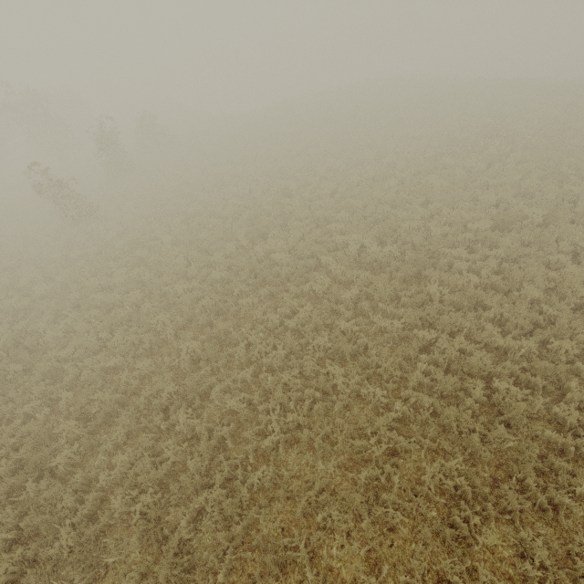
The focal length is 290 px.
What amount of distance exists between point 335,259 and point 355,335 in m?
3.56

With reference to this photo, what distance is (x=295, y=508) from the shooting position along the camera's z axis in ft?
18.1

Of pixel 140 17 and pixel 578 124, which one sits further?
pixel 140 17

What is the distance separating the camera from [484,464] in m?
5.53

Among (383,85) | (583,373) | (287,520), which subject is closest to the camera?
(287,520)

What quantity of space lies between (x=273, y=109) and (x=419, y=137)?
18.0 meters

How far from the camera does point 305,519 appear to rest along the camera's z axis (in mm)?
5371

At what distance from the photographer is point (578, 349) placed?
6.34 metres

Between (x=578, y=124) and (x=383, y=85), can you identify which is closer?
(x=578, y=124)

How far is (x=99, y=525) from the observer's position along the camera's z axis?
5.64 m

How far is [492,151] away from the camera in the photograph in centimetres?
1428

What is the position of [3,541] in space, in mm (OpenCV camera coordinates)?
(-5703, 4928, 5766)

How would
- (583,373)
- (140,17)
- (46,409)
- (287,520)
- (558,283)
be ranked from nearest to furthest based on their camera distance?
(287,520) → (583,373) → (46,409) → (558,283) → (140,17)

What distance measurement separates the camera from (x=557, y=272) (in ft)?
27.3

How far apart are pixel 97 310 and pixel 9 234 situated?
12151 mm

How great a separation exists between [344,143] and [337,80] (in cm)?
3102

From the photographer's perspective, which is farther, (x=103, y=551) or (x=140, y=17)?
(x=140, y=17)

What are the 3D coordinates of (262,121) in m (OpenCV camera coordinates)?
(-2.72, -15.60, 26.77)

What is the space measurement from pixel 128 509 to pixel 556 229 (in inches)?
553

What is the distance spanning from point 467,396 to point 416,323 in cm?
219
